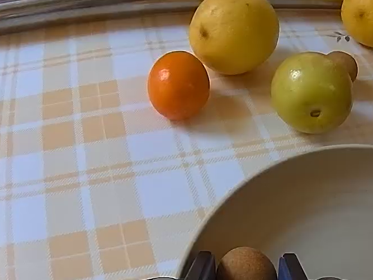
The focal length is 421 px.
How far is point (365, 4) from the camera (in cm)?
29.0
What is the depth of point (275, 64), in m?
0.29
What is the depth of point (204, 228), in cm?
17.0
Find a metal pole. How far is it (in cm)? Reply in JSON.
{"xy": [73, 6], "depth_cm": 27.6}
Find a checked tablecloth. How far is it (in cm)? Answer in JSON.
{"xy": [17, 143], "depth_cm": 21.7}
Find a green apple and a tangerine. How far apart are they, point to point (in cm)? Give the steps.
Green apple: pixel (311, 99), depth ≈ 22.5 cm
Tangerine: pixel (177, 85), depth ≈ 22.6 cm
Offset in the image plane ≈ 7.3 cm
Depth offset = 22.6 - 22.5 = 0.1 cm
Distance = √(offset in the image plane² + depth offset²) = √(7.3² + 0.1²) = 7.3 cm
